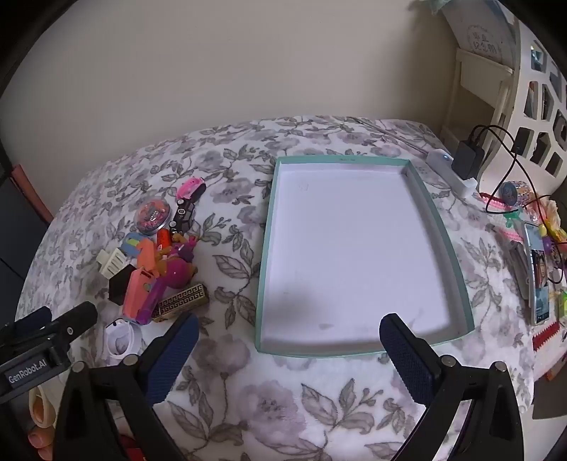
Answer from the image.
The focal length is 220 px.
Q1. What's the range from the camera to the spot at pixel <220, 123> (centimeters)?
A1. Around 52.7 centimeters.

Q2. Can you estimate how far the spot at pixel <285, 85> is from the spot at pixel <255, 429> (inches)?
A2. 26.0 inches

